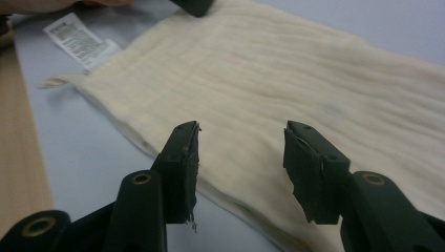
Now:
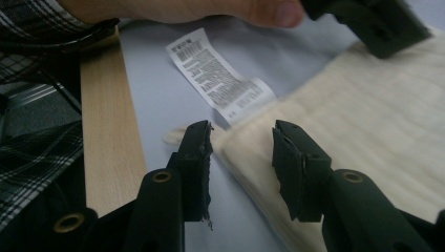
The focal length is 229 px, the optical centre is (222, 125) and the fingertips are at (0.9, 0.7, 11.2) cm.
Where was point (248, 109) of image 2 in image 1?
[100, 58]
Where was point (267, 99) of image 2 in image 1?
[113, 49]
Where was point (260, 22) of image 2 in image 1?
[107, 0]
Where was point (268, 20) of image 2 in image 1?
[112, 1]
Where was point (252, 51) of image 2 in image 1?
[118, 27]
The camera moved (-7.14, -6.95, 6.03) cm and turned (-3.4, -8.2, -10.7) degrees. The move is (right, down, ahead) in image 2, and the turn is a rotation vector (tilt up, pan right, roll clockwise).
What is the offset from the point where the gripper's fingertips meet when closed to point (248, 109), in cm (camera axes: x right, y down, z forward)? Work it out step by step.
In image 1: (100, 58)
Lens distortion: small
Without the rotation = (100, 58) rotated by (3.4, 8.2, 10.7) degrees = (152, 30)
Shift in x = 152 − 248 = -96 px
Pixels from centre = 152 − 222 = -70 px
Depth = (focal length × move right − pixels from centre × move ahead) / shift = (229 × (-7.14) − (-70) × 6.03) / (-96) = (-1635.06 − (-422.1)) / (-96) = -1212.96 / (-96) = 12.6 cm
Right of the camera = (x − centre x) × depth / focal length = (248 − 222) × 12.6 / 229 = 1.4 cm
Down from the camera = (y − centre y) × depth / focal length = (109 − 125) × 12.6 / 229 = -0.9 cm
From the fingertips = (right, down, depth) − fingertips = (1.4, -0.9, 12.6) − (0.9, 0.7, 11.2) = (0.5, -1.6, 1.4) cm
Between the fingers? no
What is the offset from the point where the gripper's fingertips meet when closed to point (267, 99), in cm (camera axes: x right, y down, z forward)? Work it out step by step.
In image 1: (113, 49)
Lens distortion: small
Without the rotation = (113, 49) rotated by (3.4, 8.2, 10.7) degrees = (165, 22)
Shift in x = 165 − 267 = -102 px
Pixels from centre = 165 − 222 = -57 px
Depth = (focal length × move right − pixels from centre × move ahead) / shift = (229 × (-7.14) − (-57) × 6.03) / (-102) = (-1635.06 − (-343.71)) / (-102) = -1291.35 / (-102) = 12.7 cm
Right of the camera = (x − centre x) × depth / focal length = (267 − 222) × 12.7 / 229 = 2.5 cm
Down from the camera = (y − centre y) × depth / focal length = (99 − 125) × 12.7 / 229 = -1.4 cm
From the fingertips = (right, down, depth) − fingertips = (2.5, -1.4, 12.7) − (0.9, 0.7, 11.2) = (1.6, -2.1, 1.5) cm
Between the fingers? no
